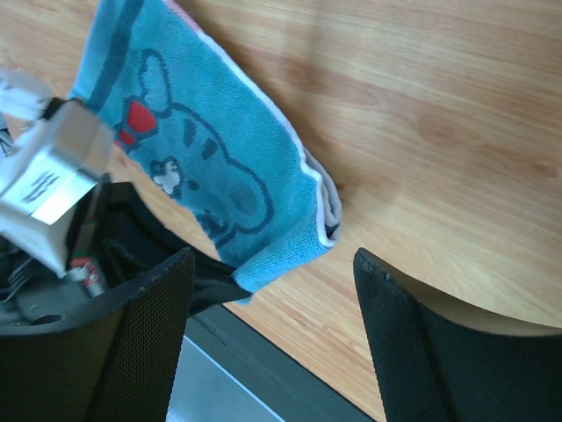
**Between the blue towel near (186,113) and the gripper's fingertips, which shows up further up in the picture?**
The blue towel near (186,113).

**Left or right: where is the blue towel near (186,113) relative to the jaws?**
Left.

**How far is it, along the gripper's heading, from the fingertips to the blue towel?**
14.2 cm.

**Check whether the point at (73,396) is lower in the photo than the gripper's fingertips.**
Yes.

